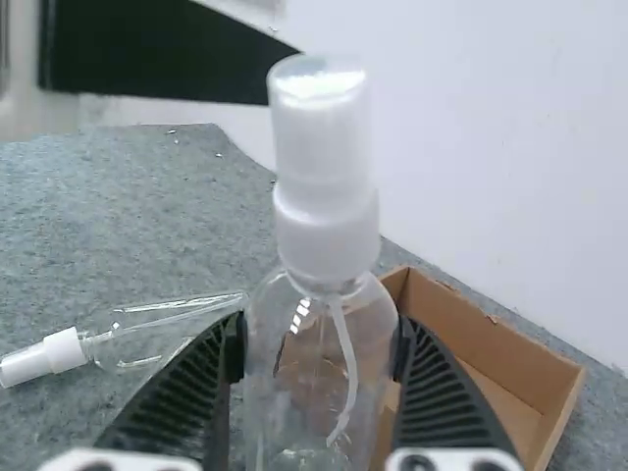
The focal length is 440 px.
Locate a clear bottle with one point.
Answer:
(319, 304)

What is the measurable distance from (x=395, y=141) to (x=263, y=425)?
460mm

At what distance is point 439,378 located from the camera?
0.344 feet

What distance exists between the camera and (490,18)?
0.46 m

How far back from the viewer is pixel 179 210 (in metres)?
0.49

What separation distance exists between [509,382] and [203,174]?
44.4 centimetres

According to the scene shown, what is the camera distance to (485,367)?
0.37 metres

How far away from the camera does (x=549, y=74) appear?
0.43 meters

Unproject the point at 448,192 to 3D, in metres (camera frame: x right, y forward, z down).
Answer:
(0.145, 0.514, -0.051)

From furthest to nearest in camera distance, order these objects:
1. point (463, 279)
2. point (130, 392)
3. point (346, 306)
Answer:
point (463, 279) > point (130, 392) > point (346, 306)

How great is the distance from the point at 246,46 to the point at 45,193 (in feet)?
1.43

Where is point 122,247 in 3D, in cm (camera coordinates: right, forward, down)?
(-18.1, 39.9, 1.0)

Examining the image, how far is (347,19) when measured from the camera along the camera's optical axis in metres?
0.56

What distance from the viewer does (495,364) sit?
1.183ft

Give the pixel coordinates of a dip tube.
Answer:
[344, 374]

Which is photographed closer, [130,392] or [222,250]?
[130,392]

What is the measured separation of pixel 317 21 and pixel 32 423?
21.46 inches

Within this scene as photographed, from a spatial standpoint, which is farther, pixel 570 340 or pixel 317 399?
pixel 570 340

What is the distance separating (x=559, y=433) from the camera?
9.98 inches
